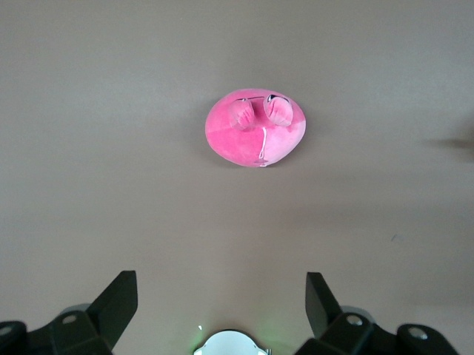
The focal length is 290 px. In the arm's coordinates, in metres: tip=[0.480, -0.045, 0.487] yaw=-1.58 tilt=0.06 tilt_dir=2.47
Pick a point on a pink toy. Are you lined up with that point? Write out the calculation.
Pink toy: at (255, 126)
Where the gripper would land: (243, 178)
Gap right in the picture ≈ 0.027 m
Gap up in the picture ≈ 0.108 m
Picture right, in the arm's axes = (cos(yaw), sin(yaw)) = (cos(-1.58), sin(-1.58)) = (-0.009, -1.000)
Picture up, in the arm's axes = (-sin(yaw), cos(yaw)) = (1.000, -0.009)
Move = gap right × picture right + gap up × picture up = 0.027 × (-0.009, -1.000) + 0.108 × (1.000, -0.009) = (0.108, -0.028) m
Target = tip + move = (0.480, -0.045) + (0.108, -0.028) = (0.588, -0.073) m
Distance to move = √(0.108² + (-0.028)²) = 0.112 m
Lined up (within 0.02 m)? 0.112 ≥ 0.02, so no
